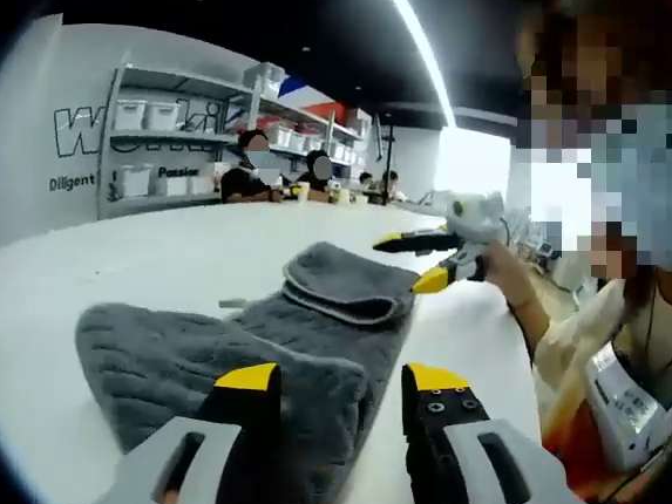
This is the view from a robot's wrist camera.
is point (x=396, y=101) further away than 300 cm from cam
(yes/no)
yes
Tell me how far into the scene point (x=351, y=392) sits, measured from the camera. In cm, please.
about 13.5 cm
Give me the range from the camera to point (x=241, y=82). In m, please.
about 2.557 m
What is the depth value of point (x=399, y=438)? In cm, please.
about 13.5 cm
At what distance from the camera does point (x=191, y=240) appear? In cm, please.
about 51.3 cm
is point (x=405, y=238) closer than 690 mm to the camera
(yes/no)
yes
